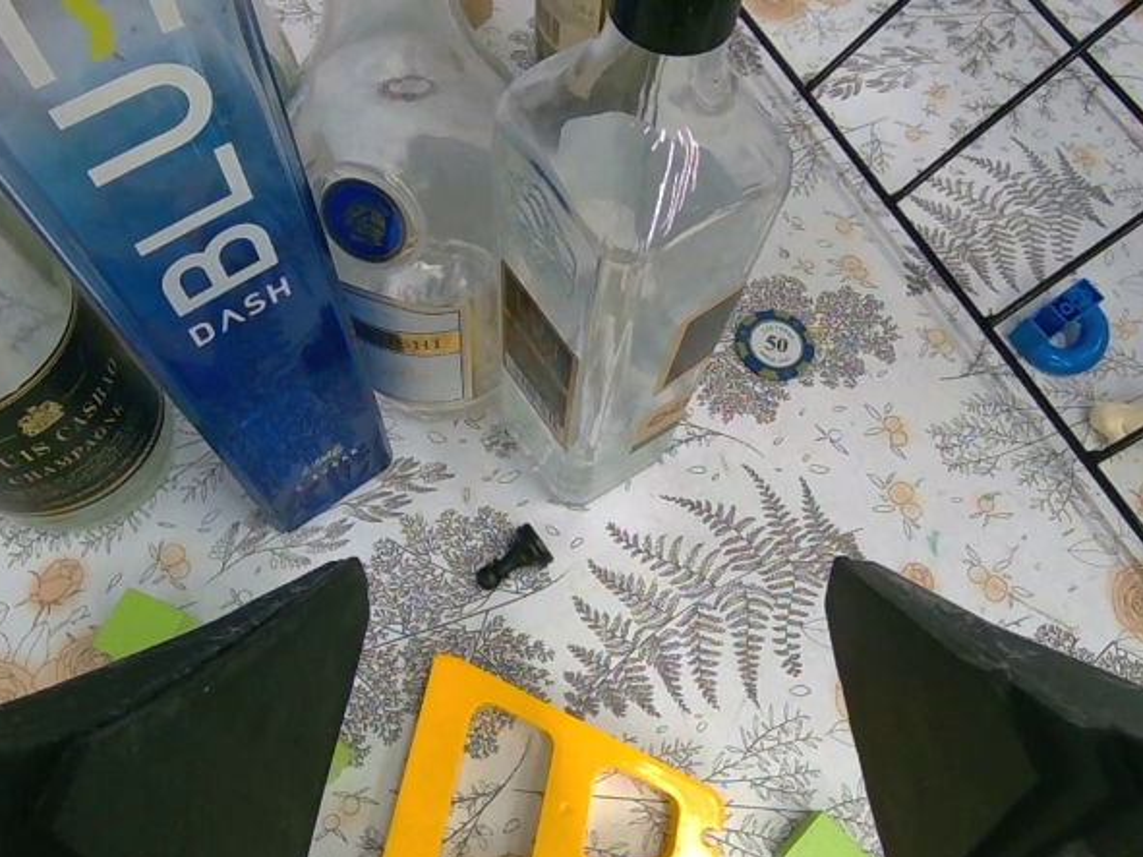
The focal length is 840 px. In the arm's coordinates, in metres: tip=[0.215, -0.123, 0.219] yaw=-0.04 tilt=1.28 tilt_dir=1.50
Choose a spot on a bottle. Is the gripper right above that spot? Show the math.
Bottle: at (641, 146)
Going straight down, the gripper lands at: (546, 716)
Error right in the image ≈ 0.010 m
Error up in the image ≈ 0.107 m
Image right, in the arm's axes = (cos(yaw), sin(yaw)) = (cos(-0.04), sin(-0.04)) = (0.999, -0.040)
Image up, in the arm's axes = (-sin(yaw), cos(yaw)) = (0.040, 0.999)
Move = error right × image right + error up × image up = 0.010 × (0.999, -0.040) + 0.107 × (0.040, 0.999) = (0.014, 0.106) m
New position = tip + move = (0.215, -0.123) + (0.014, 0.106) = (0.229, -0.017) m
Length of the move = √(0.014² + 0.106²) = 0.107 m
Lined up (within 0.02 m)? 0.107 ≥ 0.02, so no
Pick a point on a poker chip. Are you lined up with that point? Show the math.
Poker chip: at (770, 333)
Going straight down, the gripper lands at: (546, 716)
Error right in the image ≈ 0.107 m
Error up in the image ≈ 0.190 m
Image right, in the arm's axes = (cos(yaw), sin(yaw)) = (cos(-0.04), sin(-0.04)) = (0.999, -0.040)
Image up, in the arm's axes = (-sin(yaw), cos(yaw)) = (0.040, 0.999)
Move = error right × image right + error up × image up = 0.107 × (0.999, -0.040) + 0.190 × (0.040, 0.999) = (0.114, 0.186) m
New position = tip + move = (0.215, -0.123) + (0.114, 0.186) = (0.329, 0.063) m
Length of the move = √(0.114² + 0.186²) = 0.218 m
Lined up (within 0.02 m)? 0.218 ≥ 0.02, so no
